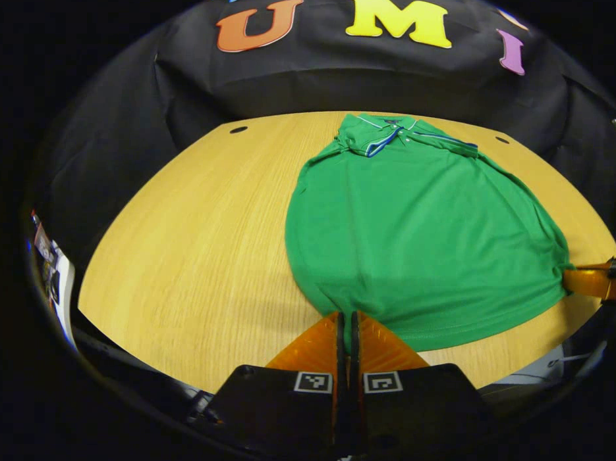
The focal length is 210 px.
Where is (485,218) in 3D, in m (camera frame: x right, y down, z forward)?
(0.193, -0.016, 0.172)

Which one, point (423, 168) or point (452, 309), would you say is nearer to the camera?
point (452, 309)

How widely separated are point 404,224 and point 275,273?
0.13 m

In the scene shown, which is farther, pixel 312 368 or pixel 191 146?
pixel 191 146

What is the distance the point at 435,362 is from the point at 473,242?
0.13m

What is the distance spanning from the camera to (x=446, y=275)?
0.14 metres

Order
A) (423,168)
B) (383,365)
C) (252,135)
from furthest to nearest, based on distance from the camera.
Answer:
(252,135)
(423,168)
(383,365)

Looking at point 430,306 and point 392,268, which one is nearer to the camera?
point 430,306

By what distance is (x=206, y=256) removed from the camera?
0.20 m

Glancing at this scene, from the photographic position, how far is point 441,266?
0.15 m

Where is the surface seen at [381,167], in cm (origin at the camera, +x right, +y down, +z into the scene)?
(9.8, -9.9, 26.3)

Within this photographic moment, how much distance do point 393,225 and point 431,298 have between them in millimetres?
88

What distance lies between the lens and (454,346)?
0.10 m

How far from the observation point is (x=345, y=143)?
309mm

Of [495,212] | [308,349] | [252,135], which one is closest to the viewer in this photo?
[308,349]

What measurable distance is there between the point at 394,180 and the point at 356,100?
1.607 feet

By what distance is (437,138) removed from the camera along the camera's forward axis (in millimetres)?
296

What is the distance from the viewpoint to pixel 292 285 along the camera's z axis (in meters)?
0.16

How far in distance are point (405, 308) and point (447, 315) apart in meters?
0.04

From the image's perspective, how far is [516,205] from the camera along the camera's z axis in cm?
17.5

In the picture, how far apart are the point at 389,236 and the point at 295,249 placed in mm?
86

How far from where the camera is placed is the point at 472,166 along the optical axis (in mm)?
246

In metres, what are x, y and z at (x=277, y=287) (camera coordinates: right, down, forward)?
(-0.026, 0.051, 0.164)
